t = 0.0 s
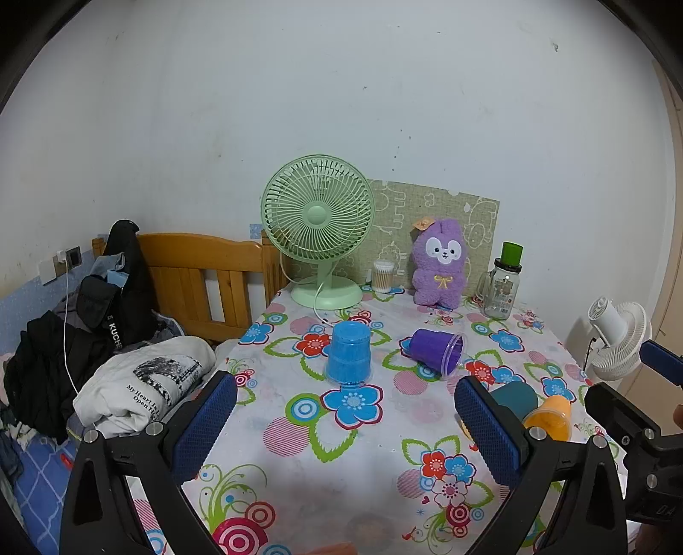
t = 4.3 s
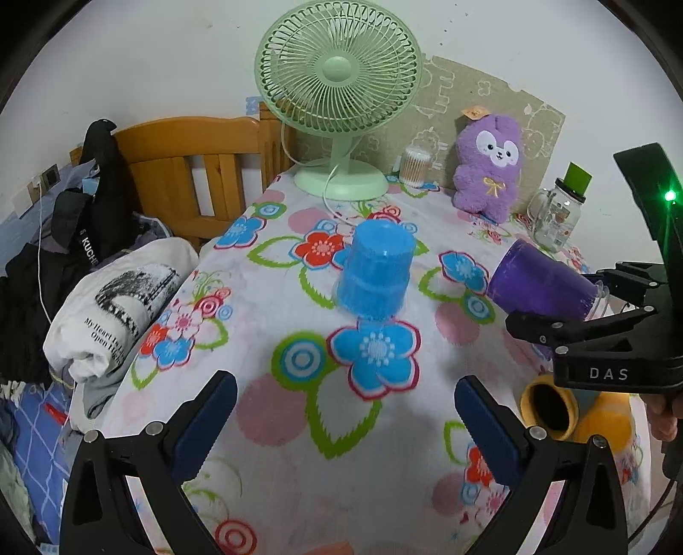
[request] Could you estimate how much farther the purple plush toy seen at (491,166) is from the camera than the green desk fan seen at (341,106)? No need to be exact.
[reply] approx. 105 mm
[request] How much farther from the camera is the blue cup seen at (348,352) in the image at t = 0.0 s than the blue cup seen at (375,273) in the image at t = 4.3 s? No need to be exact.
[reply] 137 mm
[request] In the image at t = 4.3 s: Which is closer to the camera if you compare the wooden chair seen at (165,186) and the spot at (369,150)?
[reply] the spot at (369,150)
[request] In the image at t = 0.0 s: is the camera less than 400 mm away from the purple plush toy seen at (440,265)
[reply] no
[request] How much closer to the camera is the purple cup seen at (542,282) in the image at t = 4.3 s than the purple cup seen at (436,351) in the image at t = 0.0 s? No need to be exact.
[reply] 236 mm
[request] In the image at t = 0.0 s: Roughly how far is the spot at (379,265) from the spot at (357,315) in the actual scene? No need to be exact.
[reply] approx. 169 mm
